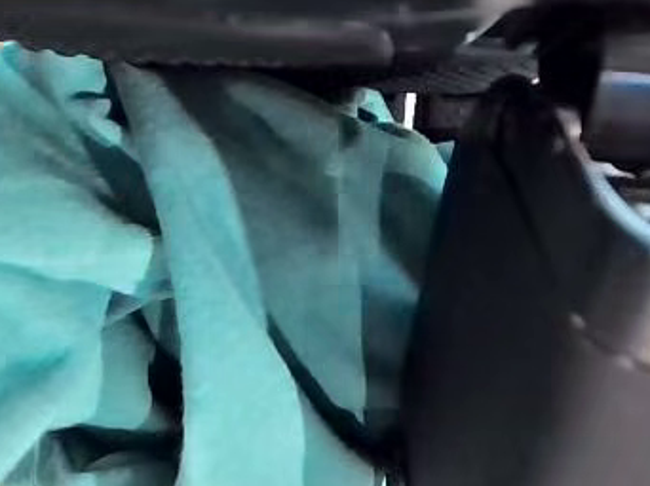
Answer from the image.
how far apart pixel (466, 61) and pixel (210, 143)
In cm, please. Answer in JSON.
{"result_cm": 3.5}
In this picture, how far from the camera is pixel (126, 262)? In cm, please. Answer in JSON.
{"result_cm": 7.4}
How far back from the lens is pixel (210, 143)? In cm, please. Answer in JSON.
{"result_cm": 7.6}
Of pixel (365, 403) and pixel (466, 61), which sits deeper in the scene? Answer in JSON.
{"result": "pixel (365, 403)"}
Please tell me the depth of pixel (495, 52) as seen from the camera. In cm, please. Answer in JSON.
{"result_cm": 6.1}
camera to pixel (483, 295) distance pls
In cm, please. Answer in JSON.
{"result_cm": 6.5}
